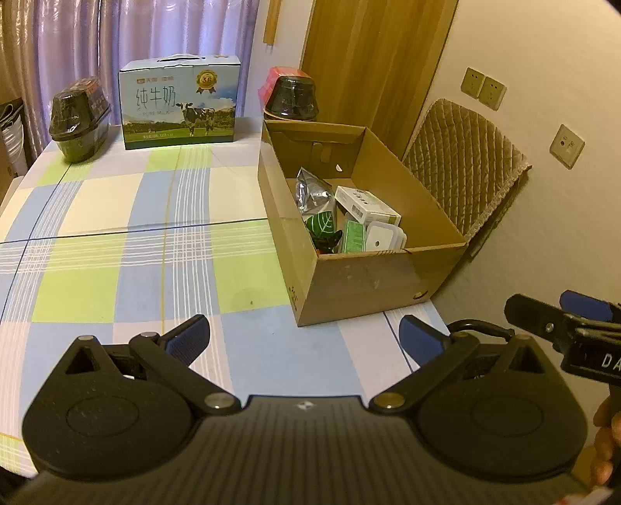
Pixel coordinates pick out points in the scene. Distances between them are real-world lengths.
Query: distance the point at (x=123, y=434) and the point at (x=406, y=189)
Result: 18.4 in
Query: Checking: how far is the point at (x=391, y=187) from my camera right now?
Result: 19.2 in
Query: Depth-wise, which is further back, the point at (x=391, y=397) or the point at (x=205, y=196)?
Result: the point at (x=205, y=196)
Query: In terms of distance from the camera, does the point at (x=85, y=197) exceed the point at (x=188, y=166)?
Result: no
